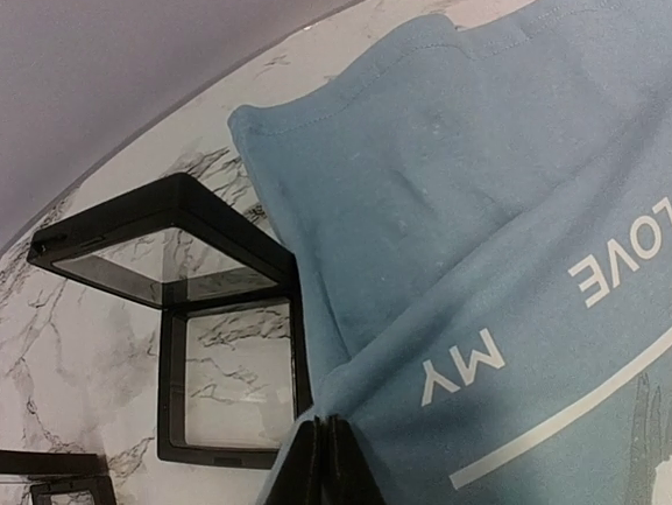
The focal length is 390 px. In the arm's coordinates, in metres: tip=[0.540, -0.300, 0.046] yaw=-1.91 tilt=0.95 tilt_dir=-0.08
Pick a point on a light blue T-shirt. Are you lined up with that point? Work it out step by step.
Light blue T-shirt: pixel (473, 196)
Where the gripper would land if lowered straight down: (325, 437)
Error right in the image ≈ 0.049 m
Error up in the image ≈ 0.078 m
Image right, in the arm's axes = (cos(yaw), sin(yaw)) = (cos(-1.91), sin(-1.91)) = (-0.333, -0.943)
Image up, in the arm's axes = (-sin(yaw), cos(yaw)) = (0.943, -0.333)
Move = error right × image right + error up × image up = 0.049 × (-0.333, -0.943) + 0.078 × (0.943, -0.333) = (0.057, -0.072) m
Goal = tip + move = (0.540, -0.300) + (0.057, -0.072) = (0.597, -0.372) m
Length of the move = √(0.057² + (-0.072)²) = 0.092 m
Lined up (within 0.02 m)? 0.092 ≥ 0.02, so no
